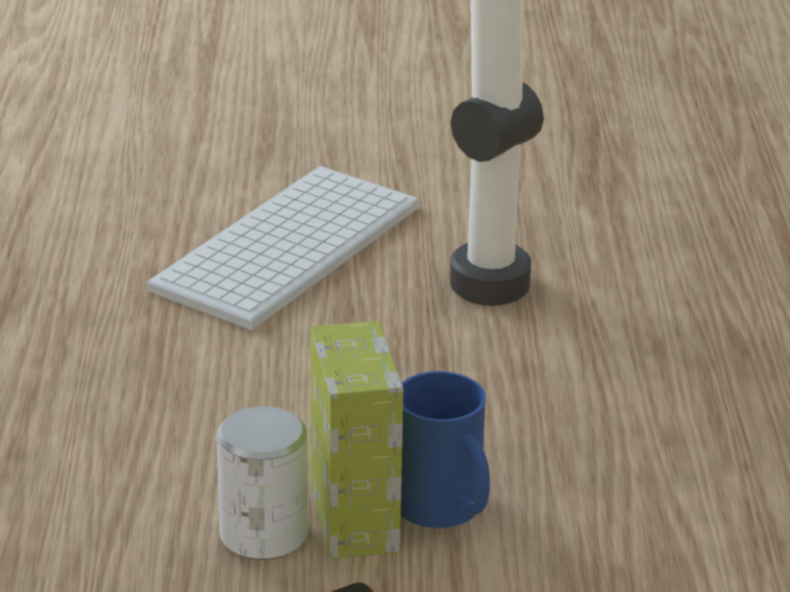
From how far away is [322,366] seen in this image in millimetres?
1781

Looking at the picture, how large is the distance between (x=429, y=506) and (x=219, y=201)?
0.612 m

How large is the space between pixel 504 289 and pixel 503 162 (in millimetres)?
134

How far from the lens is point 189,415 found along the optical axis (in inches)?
79.17

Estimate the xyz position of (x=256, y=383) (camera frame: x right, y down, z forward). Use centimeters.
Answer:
(-13.0, 8.2, 205.8)

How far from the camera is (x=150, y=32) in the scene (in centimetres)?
272.9

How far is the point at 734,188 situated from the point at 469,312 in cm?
39.9

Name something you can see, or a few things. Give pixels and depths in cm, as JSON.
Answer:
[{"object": "box", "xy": [355, 439], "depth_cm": 177.3}, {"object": "keyboard", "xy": [283, 247], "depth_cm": 224.2}]

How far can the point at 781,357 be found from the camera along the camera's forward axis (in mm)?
2112

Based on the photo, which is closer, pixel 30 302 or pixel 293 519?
pixel 293 519

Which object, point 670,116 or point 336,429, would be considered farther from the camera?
point 670,116

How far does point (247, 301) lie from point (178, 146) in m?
0.373

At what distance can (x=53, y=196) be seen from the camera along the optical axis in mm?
2362

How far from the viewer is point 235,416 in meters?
1.817

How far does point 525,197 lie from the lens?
237.8 cm

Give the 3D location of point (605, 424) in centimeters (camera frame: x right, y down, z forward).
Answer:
(19.2, 11.8, 200.9)

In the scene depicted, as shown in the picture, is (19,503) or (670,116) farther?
(670,116)

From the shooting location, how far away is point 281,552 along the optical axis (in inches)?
71.90
